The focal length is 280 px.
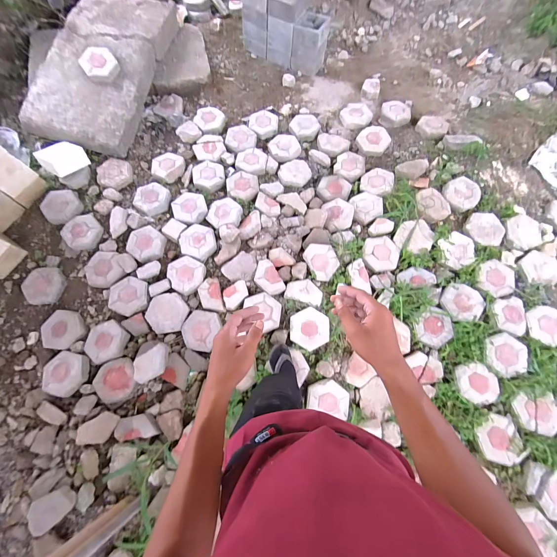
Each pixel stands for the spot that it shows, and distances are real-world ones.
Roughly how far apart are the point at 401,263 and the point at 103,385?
165.0 cm

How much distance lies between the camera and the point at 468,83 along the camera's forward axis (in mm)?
2059

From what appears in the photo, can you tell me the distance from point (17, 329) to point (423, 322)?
2.177 m

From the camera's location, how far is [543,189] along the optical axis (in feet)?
5.569

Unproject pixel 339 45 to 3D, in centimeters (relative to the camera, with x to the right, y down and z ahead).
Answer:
(49.3, -188.1, 227.8)

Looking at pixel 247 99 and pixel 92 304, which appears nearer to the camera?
pixel 92 304

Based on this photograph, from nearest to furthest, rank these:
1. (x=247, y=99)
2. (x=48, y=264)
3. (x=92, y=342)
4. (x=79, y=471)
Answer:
(x=79, y=471)
(x=92, y=342)
(x=48, y=264)
(x=247, y=99)

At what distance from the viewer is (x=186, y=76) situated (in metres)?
2.046

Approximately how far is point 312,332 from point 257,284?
389 millimetres

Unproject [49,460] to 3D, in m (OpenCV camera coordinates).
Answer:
(-1.040, 0.825, 1.278)

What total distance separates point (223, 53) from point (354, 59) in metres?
1.049

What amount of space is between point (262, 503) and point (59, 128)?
2.314 meters

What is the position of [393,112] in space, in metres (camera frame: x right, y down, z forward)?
(0.799, -1.152, 1.955)

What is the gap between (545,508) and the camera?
122.2cm

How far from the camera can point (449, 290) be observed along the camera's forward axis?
1.500 m

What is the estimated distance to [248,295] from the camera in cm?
154.4

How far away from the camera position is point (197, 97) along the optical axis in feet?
6.837

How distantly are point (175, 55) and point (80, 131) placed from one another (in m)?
0.923

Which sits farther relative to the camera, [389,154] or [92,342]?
[389,154]

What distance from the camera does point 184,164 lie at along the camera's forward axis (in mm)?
1854

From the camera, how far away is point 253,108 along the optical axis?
2.080 meters

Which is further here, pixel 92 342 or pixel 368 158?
pixel 368 158

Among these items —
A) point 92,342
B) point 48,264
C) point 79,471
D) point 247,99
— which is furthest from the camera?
point 247,99
